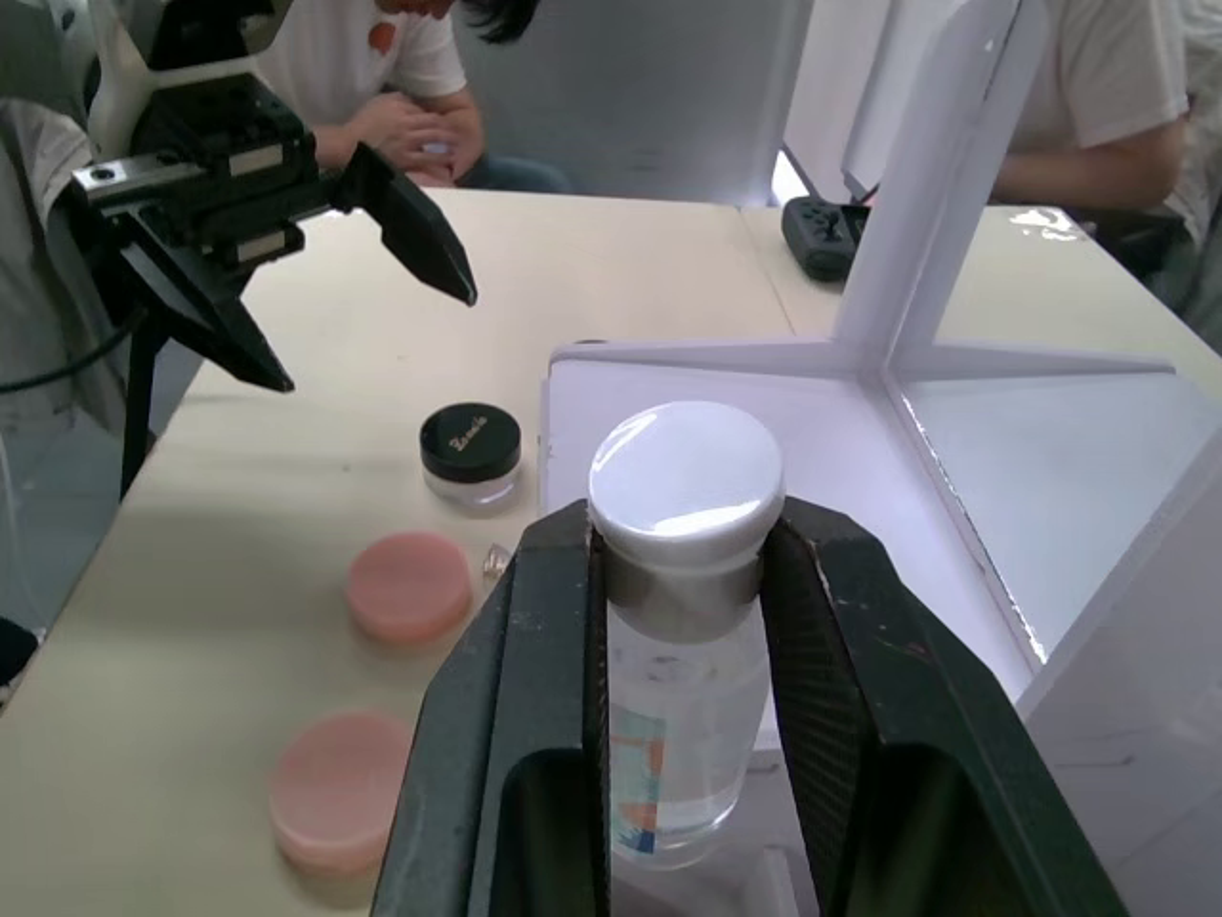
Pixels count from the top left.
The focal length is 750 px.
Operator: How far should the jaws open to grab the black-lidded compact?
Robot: 1.9 in.
